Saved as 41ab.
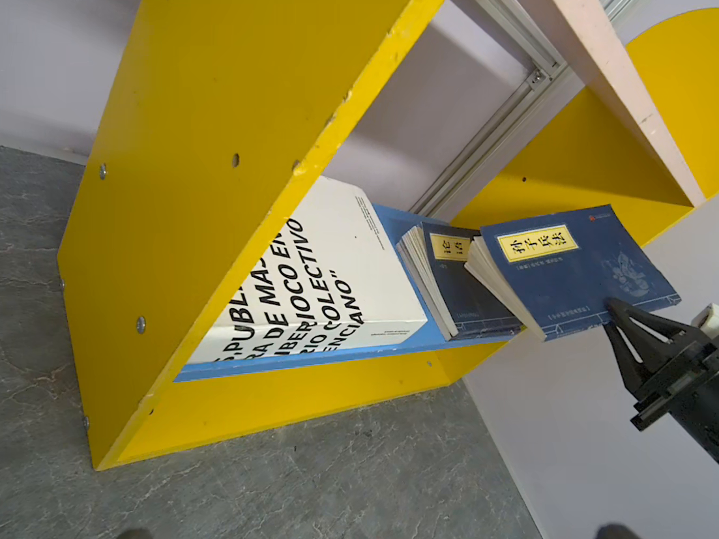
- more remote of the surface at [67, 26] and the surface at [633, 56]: The surface at [633, 56].
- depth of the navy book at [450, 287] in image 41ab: 20.2 inches.
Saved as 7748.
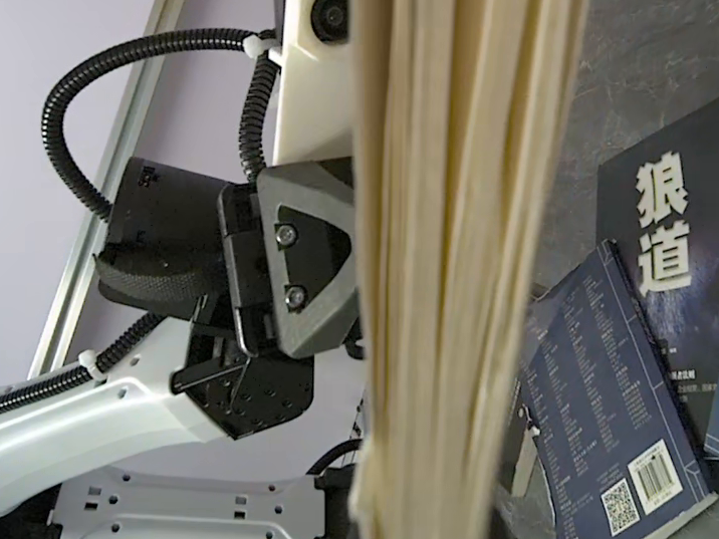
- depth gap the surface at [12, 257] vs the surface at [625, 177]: 10.6 inches.
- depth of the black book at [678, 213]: 17.7 inches.
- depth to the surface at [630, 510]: 17.3 inches.
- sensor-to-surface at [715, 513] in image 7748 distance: 15.9 inches.
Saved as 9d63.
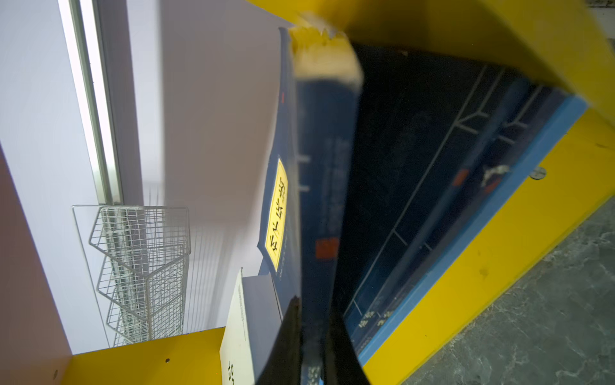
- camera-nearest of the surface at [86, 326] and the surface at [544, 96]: The surface at [544, 96].
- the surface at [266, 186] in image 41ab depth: 7.6 inches.
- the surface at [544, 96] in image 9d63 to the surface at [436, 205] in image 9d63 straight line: 1.8 inches.
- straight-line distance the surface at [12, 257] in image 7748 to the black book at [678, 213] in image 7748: 26.7 inches.
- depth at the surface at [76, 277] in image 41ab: 14.9 inches.
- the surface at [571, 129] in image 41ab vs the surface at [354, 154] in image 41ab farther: The surface at [354, 154] in image 41ab.
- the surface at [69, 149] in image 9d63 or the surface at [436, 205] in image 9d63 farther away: The surface at [69, 149] in image 9d63.
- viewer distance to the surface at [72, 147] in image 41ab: 20.4 inches.
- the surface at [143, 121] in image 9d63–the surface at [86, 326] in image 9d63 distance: 20.0 inches.
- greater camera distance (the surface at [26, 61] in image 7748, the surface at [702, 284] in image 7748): The surface at [26, 61] in image 7748.
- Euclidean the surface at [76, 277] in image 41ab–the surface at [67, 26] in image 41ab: 9.6 inches.
